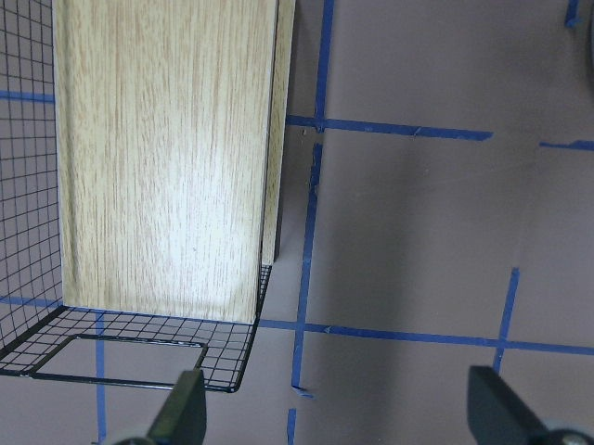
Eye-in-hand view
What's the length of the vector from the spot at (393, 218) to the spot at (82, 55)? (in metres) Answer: approximately 0.332 metres
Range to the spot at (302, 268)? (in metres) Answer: approximately 0.494 metres
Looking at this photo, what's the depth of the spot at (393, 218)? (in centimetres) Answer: approximately 47.9 centimetres
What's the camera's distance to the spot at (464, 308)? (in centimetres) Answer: approximately 50.2 centimetres
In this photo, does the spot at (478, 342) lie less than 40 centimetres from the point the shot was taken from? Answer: nope
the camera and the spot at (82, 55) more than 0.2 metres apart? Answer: yep
